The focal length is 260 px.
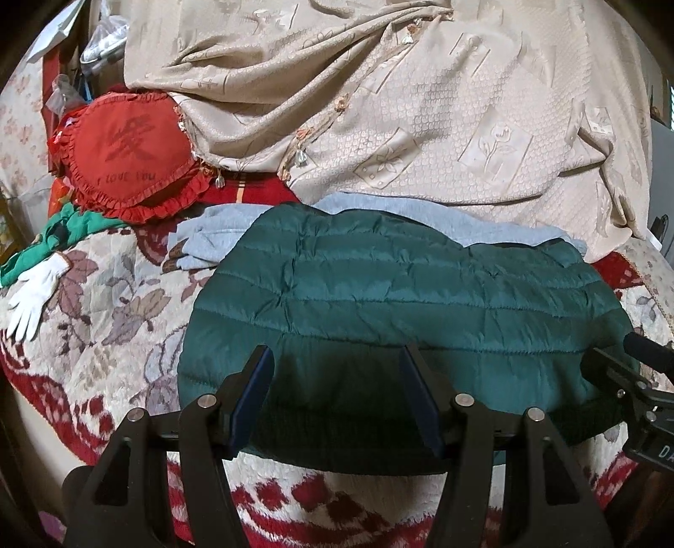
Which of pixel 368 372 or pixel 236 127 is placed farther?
pixel 236 127

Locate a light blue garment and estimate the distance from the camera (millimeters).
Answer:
[211, 245], 365 millimeters

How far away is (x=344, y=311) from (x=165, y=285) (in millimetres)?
332

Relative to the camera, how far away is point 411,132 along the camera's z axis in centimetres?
38.7

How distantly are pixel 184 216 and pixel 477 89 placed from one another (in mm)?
680

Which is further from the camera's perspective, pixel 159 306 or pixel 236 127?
pixel 236 127

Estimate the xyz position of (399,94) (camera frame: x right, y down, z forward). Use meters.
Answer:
(0.111, -0.332, 0.360)

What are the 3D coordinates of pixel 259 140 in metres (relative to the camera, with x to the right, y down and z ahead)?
(-0.158, -0.288, 0.451)

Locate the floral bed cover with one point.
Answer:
(105, 304)

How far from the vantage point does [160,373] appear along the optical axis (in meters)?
0.22

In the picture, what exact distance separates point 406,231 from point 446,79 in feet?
1.28

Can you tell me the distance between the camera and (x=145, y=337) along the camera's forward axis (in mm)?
253

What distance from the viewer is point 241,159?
0.46 m

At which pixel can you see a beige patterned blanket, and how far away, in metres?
(400, 106), 0.369 metres

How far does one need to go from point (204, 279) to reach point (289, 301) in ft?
0.78

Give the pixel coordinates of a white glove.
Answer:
(34,291)

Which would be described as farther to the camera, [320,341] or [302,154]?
[302,154]

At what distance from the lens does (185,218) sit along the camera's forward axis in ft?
1.56

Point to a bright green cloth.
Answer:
(68,232)

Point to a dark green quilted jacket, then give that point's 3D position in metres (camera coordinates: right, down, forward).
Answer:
(400,304), at (0.043, 0.015, 0.171)

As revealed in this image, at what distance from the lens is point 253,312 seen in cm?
16.9

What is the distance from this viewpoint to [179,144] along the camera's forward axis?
40.3cm

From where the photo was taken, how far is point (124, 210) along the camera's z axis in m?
0.35
